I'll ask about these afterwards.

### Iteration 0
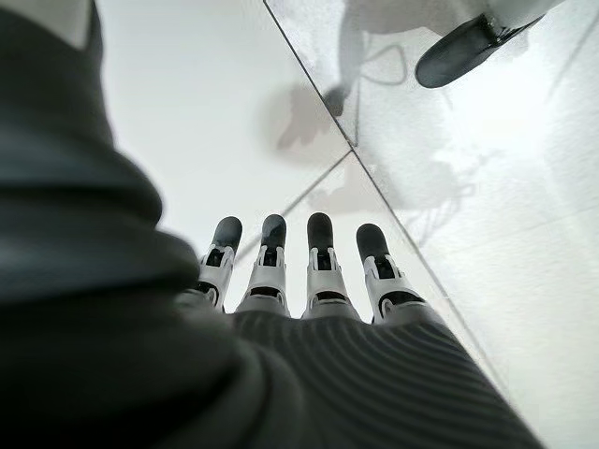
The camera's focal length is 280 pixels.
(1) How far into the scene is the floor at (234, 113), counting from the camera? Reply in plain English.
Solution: That's 34.2 centimeters.
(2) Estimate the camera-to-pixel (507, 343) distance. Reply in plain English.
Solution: About 57.0 centimeters from the camera.

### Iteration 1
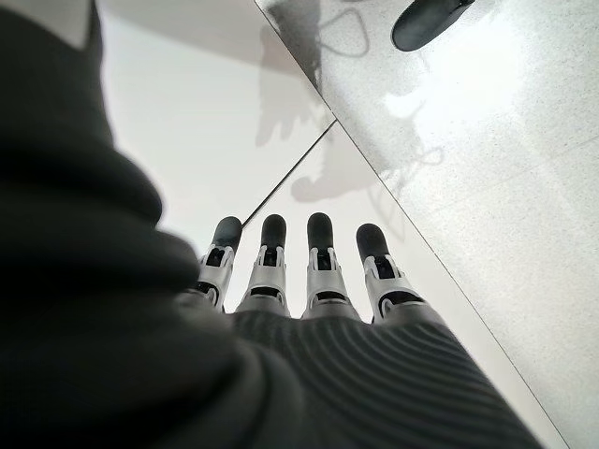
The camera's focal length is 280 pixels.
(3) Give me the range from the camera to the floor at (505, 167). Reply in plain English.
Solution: 51.9 centimeters or so.
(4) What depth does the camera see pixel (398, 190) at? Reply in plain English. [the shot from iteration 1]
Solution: I'd say 59.5 centimeters.
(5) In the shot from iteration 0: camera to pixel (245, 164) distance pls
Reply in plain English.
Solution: 33.6 centimeters from the camera.
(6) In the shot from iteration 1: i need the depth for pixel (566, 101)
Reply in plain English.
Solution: Depth: 44.3 centimeters.
